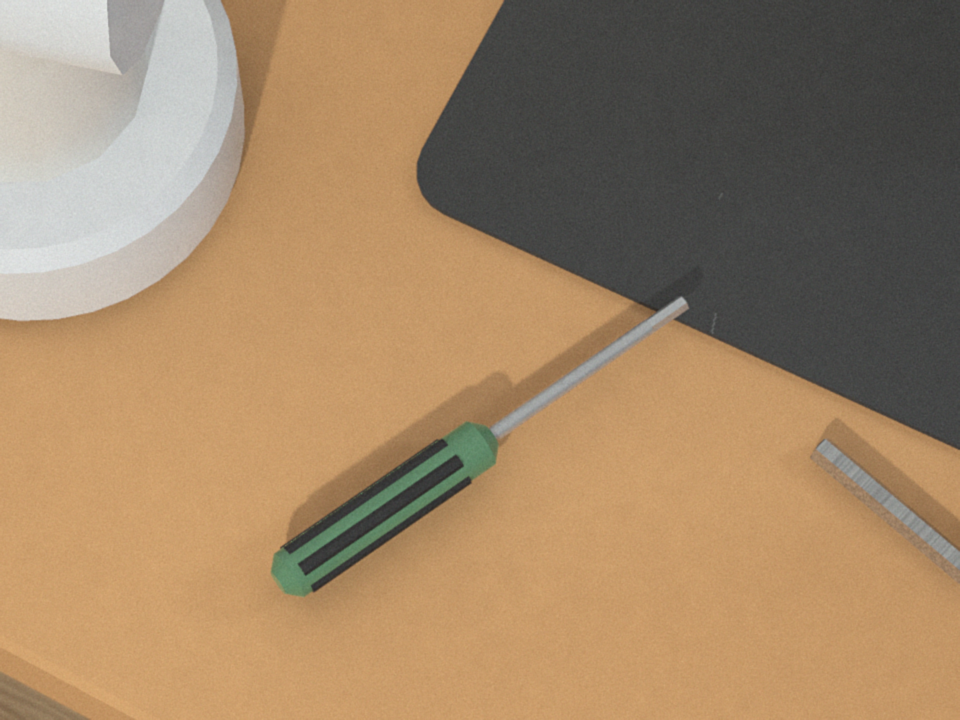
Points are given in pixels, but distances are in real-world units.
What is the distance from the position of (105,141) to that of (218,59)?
0.03 metres

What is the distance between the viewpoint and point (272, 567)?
79.2cm

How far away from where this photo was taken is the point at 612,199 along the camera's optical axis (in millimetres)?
833

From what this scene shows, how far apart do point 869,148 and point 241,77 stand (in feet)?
0.48

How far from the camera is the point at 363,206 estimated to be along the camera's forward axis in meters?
0.83

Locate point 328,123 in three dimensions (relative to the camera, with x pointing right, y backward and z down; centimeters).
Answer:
(-3.5, -84.3, -5.4)

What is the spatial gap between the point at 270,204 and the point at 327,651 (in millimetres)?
107

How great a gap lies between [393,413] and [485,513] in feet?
0.10

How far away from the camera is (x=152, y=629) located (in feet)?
2.62

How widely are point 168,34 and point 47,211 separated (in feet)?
0.16

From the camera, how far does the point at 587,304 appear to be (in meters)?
0.83

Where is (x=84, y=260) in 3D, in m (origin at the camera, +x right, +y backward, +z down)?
(-0.086, -0.796, -0.022)

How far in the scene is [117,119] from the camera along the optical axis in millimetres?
797

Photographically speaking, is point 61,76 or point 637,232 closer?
point 61,76

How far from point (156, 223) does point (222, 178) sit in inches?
1.01

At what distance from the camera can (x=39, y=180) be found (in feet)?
2.62

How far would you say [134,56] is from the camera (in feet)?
2.39

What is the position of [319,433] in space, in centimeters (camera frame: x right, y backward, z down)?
(-3.6, -81.5, 1.6)

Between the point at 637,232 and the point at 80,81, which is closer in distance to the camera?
the point at 80,81

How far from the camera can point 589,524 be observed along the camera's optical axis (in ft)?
2.65

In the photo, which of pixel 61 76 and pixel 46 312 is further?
pixel 46 312
